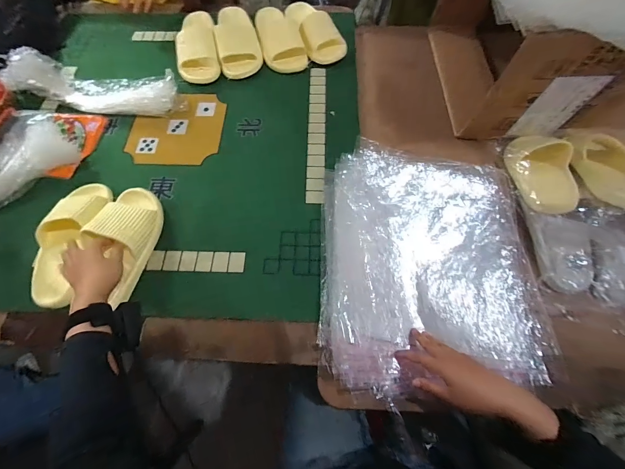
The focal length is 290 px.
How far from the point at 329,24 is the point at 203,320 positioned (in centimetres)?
73.7

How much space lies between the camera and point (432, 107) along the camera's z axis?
693mm

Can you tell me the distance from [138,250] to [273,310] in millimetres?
268

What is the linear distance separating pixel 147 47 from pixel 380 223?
31.04 inches

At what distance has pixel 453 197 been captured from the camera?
549 mm

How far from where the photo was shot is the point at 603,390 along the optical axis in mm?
485

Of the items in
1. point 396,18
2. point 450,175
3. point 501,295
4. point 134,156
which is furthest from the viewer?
point 396,18

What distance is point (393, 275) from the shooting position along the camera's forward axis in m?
0.521

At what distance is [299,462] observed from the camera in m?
0.485

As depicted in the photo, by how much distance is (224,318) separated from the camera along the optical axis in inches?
20.14

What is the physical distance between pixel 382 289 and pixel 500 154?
0.404 meters

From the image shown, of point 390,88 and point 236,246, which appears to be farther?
point 390,88

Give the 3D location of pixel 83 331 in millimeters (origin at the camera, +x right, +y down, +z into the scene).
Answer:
(-288, 122, 361)

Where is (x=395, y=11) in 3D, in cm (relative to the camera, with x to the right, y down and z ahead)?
(29.7, -79.3, 102.5)

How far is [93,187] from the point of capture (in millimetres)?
574

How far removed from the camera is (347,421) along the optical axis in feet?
1.721

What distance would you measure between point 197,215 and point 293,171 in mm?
215

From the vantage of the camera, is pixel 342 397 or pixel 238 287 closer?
pixel 342 397

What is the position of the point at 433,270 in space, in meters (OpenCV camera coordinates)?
(0.223, 0.066, 0.527)

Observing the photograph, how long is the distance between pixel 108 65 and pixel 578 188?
3.496 feet

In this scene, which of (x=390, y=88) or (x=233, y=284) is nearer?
(x=233, y=284)

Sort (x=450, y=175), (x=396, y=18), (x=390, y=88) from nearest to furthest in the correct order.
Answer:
(x=450, y=175), (x=390, y=88), (x=396, y=18)

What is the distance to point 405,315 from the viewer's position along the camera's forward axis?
50.6cm
